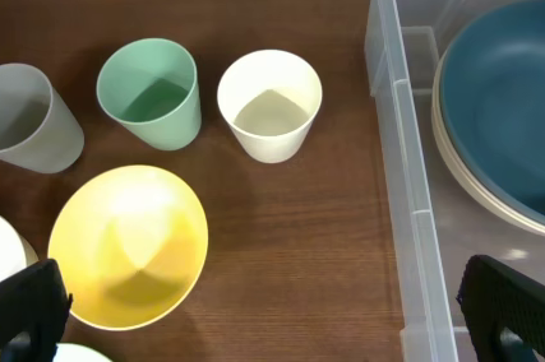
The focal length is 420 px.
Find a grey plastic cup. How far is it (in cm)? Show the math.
Position in the image: (15, 125)
Opposite edges: (7, 160), (38, 70)
Apparent span = √((38 − 7)² + (160 − 70)²) = 95 px
Real span ≈ 7.4 cm
Depth = focal length × real span ÷ apparent span = 420 × 7.4 ÷ 95 = 32.7 cm
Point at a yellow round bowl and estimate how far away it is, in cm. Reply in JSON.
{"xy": [129, 233], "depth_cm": 35.1}
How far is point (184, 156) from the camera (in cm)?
38.2
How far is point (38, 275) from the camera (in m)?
0.085
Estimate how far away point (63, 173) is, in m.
0.379
